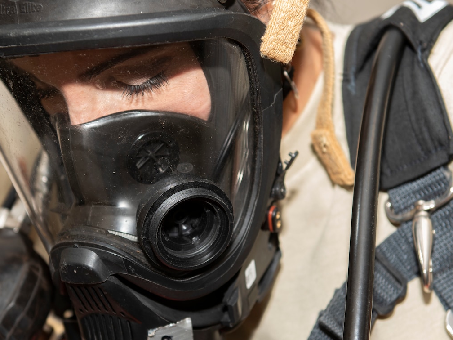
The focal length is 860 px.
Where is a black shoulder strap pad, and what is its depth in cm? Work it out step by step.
Position in the image: (409, 95)
Edges: (400, 5), (405, 181)
Apparent span = √((405 - 400)² + (181 - 5)²) = 176 px
True span ≈ 10.8 cm
Distance = focal length × true span / apparent span = 860 × 10.8 / 176 = 52.8 cm
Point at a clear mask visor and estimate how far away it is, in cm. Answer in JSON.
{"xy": [126, 144], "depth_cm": 45.7}
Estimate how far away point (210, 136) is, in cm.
47.2
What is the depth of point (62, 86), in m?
0.455
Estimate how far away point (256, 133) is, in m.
0.490
